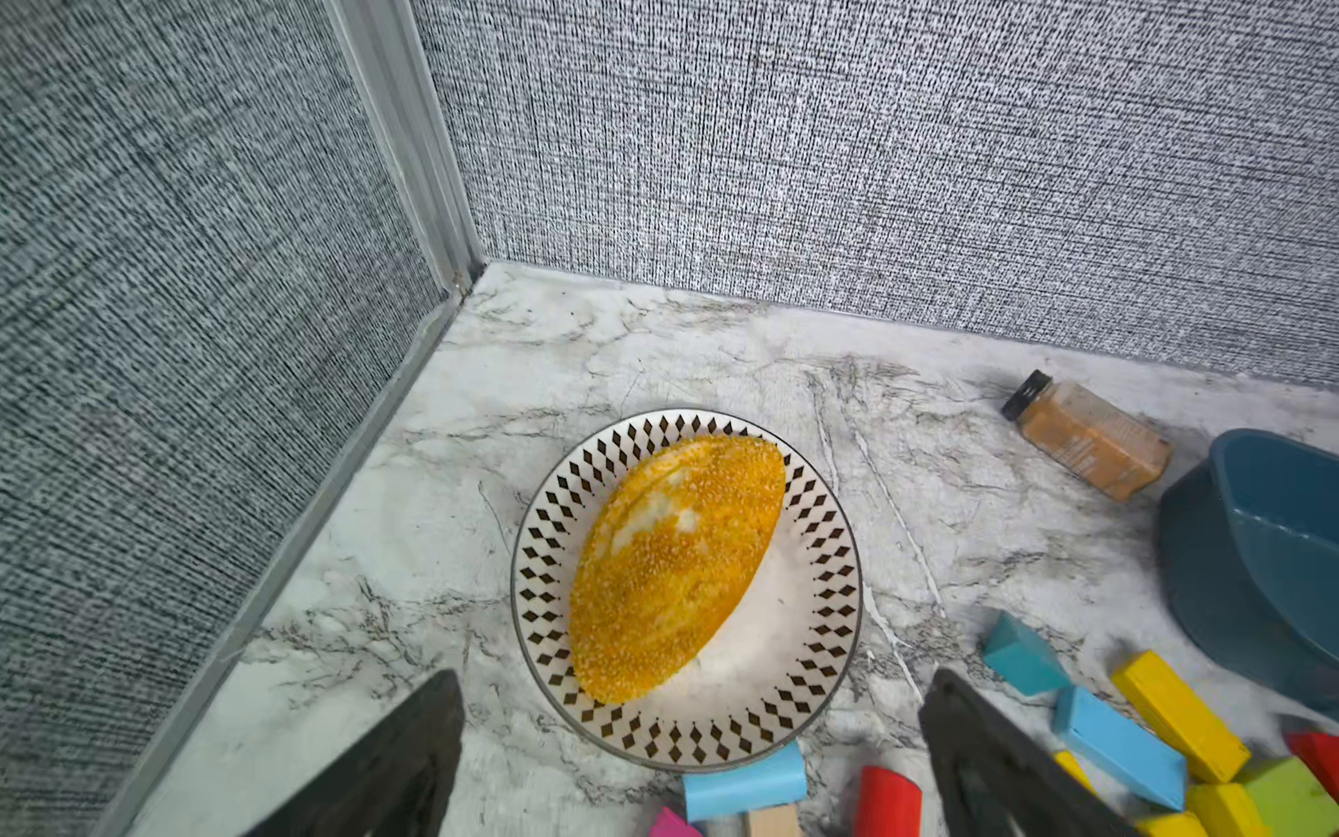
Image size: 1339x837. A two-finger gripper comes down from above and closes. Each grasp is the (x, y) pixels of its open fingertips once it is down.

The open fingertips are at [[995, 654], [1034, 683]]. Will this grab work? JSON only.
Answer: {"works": false, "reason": "too_narrow"}

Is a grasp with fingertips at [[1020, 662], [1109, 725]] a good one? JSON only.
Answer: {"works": false, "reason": "finger_hits_object"}

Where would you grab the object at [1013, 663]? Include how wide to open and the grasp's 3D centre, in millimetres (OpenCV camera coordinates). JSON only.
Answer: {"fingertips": [[959, 644], [1082, 663]], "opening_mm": 74, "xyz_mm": [203, 129, 282]}

